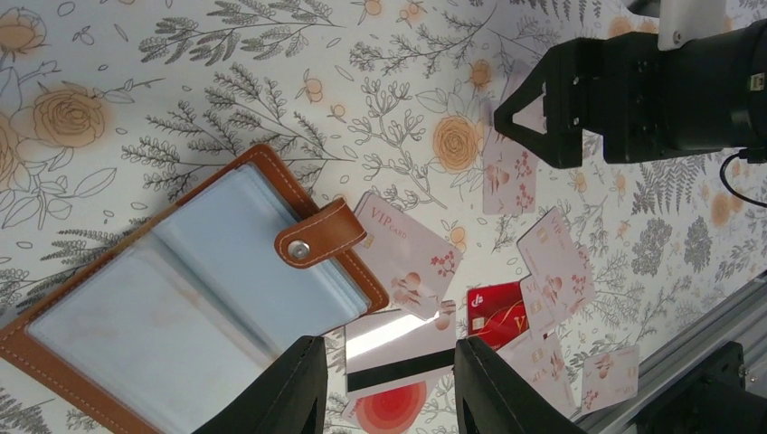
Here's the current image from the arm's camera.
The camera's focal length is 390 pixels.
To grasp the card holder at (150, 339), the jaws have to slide left.
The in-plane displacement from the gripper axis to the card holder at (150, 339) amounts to 0.117m left and 0.063m down.
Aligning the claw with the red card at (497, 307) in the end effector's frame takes 0.083m right and 0.122m down.
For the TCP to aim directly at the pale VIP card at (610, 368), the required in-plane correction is 0.214m right and 0.221m down.
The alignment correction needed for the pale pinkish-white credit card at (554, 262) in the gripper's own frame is 0.139m right and 0.104m down.
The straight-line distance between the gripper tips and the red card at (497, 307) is 0.230m.
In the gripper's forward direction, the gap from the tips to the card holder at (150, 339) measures 0.072m.
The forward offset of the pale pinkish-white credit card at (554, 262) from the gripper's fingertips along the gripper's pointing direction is 0.213m.
